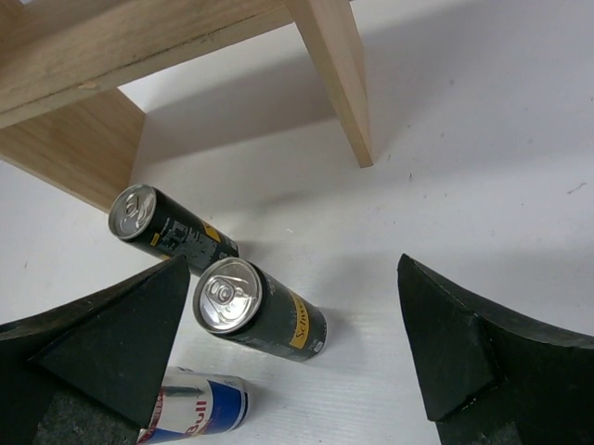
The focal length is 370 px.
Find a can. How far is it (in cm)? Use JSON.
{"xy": [248, 310], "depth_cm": 24.0}
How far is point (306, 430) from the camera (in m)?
0.333
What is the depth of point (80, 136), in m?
0.502
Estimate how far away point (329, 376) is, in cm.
34.5
